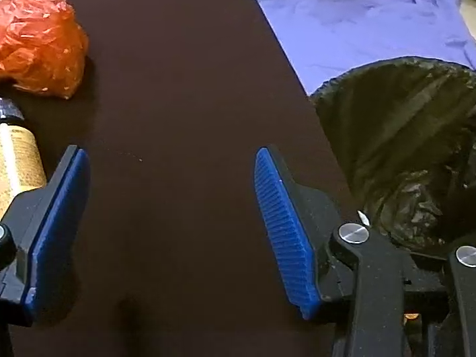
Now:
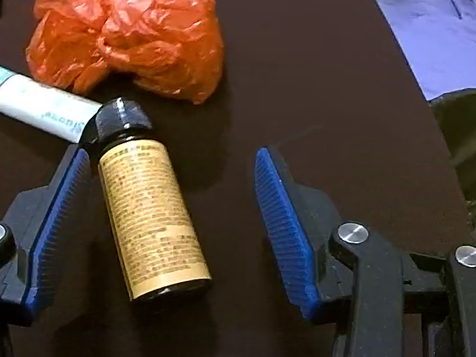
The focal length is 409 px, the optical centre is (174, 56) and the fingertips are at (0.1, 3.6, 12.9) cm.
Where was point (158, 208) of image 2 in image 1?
[18, 175]
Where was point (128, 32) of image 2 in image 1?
[0, 45]
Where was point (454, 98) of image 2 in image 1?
[363, 71]
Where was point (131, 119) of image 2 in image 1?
[6, 113]
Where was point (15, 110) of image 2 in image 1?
out of view
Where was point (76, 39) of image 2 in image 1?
out of view
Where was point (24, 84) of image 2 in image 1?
out of view
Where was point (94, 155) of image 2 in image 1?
out of view
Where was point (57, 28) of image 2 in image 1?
out of view
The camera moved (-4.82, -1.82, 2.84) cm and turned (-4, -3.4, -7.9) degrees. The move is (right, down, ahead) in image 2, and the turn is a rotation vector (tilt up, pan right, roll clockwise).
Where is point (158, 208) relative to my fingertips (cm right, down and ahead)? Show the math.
Match in image 1: (18, 175)
Lens distortion: too large to triangulate
Depth ≈ 11.0 cm
Right of the camera ≈ -0.5 cm
Down from the camera ≈ 4.3 cm
Offset = (right, down, depth) − fingertips = (-0.5, 4.3, 11.0) − (0.1, 3.6, 12.9) = (-0.6, 0.7, -1.9) cm
Would the fingertips close on that exact spot? yes
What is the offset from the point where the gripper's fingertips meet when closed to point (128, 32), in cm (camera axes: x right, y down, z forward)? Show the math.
Match in image 1: (0, 45)
Lens distortion: too large to triangulate
Depth ≈ 14.4 cm
Right of the camera = (x − centre x) × depth ÷ focal length = (128 − 174) × 14.4 ÷ 409 = -1.6 cm
Down from the camera = (y − centre y) × depth ÷ focal length = (32 − 56) × 14.4 ÷ 409 = -0.8 cm
Offset = (right, down, depth) − fingertips = (-1.6, -0.8, 14.4) − (0.1, 3.6, 12.9) = (-1.7, -4.4, 1.5) cm
Would the fingertips close on that exact spot? no
